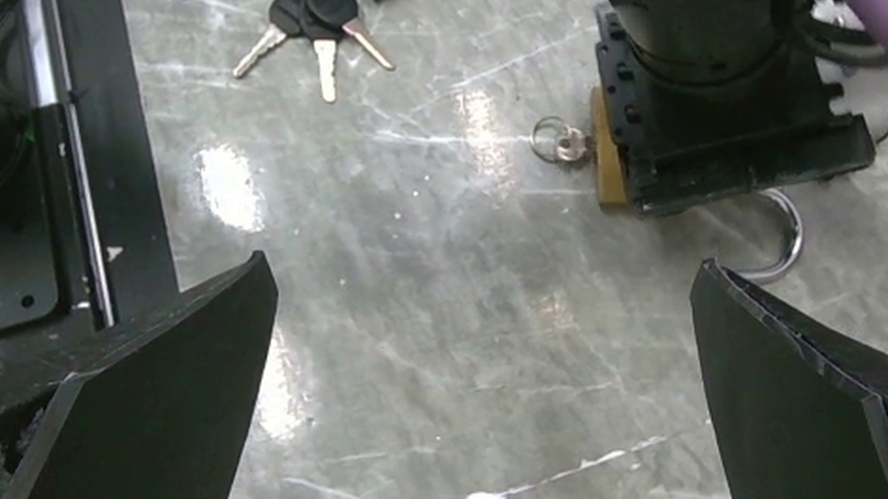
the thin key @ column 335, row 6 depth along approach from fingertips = 10.4 inches.
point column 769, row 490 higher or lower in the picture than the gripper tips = Lower.
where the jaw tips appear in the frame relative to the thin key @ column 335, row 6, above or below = Below.
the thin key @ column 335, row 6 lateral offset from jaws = Left 3.7 inches.
